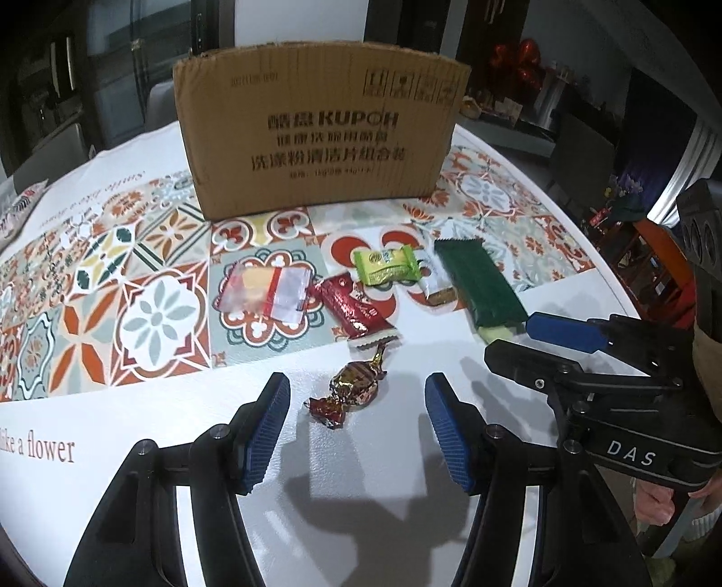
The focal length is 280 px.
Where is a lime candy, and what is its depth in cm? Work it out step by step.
Position in the image: (384, 267)
Endpoints: (356, 269), (417, 262)
Apparent size = sqrt((417 - 356)**2 + (269 - 262)**2) = 61 px
Actual size ~ 4.6 cm
Distance from the camera = focal length * actual size / apparent size = 280 * 4.6 / 61 = 21.1 cm
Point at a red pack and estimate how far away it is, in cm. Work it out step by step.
Position in the image: (350, 307)
Endpoints: (328, 277), (377, 342)
Apparent size = sqrt((377 - 328)**2 + (342 - 277)**2) = 81 px
Actual size ~ 5.3 cm
Distance from the camera = focal length * actual size / apparent size = 280 * 5.3 / 81 = 18.3 cm
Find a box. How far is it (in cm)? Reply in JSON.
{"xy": [316, 131], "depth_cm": 18.1}
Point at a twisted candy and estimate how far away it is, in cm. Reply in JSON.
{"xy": [352, 392], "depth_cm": 14.3}
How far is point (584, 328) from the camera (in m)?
0.13
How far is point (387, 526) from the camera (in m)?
0.12
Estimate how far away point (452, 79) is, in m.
0.16
